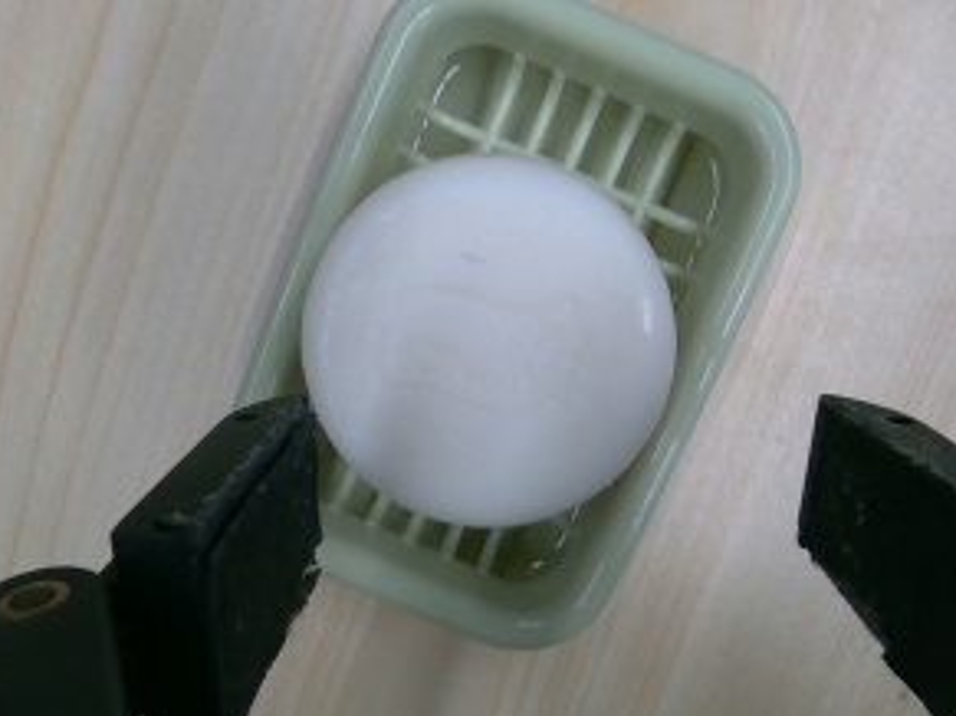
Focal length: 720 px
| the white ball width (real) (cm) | 6.2 |
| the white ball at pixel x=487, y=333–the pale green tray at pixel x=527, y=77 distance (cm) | 6.3 |
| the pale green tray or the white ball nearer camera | white ball |
